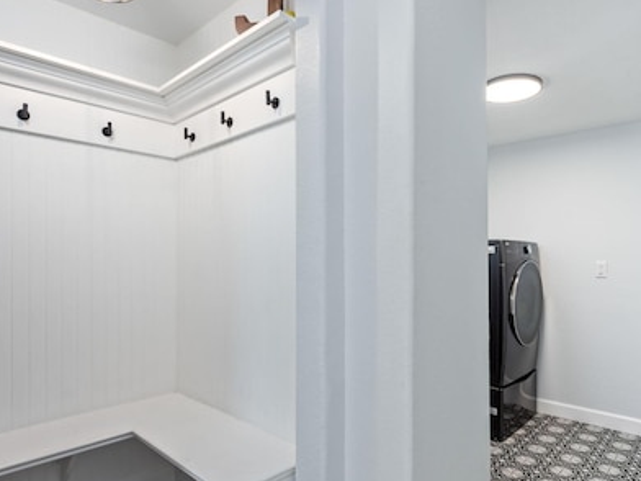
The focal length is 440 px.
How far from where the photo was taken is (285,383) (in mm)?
1688

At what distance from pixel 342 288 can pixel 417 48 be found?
694 mm

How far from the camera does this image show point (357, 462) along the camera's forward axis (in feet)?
4.15

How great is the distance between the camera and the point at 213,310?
207 cm

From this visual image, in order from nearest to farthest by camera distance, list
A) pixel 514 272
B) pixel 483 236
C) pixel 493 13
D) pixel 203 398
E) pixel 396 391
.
pixel 396 391, pixel 483 236, pixel 493 13, pixel 203 398, pixel 514 272

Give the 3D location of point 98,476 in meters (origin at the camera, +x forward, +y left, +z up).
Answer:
(2.06, 1.01, -1.10)

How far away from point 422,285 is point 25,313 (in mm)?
1692

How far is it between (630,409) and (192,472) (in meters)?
2.94

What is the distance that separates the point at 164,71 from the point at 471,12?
167 centimetres

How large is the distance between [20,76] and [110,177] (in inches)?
19.5

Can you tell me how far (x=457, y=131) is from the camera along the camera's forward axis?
134 centimetres

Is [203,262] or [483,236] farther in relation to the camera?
[203,262]

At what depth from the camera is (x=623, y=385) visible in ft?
9.42

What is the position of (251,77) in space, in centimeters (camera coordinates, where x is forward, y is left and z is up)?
(182, 27, 64)

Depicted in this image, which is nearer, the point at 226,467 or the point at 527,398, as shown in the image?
the point at 226,467

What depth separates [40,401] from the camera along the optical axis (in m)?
1.94

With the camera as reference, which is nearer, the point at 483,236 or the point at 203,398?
the point at 483,236

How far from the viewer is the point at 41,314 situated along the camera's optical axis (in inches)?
77.7

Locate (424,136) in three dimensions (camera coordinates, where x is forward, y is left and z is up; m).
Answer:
(1.21, -0.29, 0.28)

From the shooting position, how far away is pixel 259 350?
181 centimetres

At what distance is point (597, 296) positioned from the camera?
120 inches

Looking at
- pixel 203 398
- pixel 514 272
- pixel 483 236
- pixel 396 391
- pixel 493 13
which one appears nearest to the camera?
pixel 396 391

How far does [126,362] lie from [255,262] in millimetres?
889
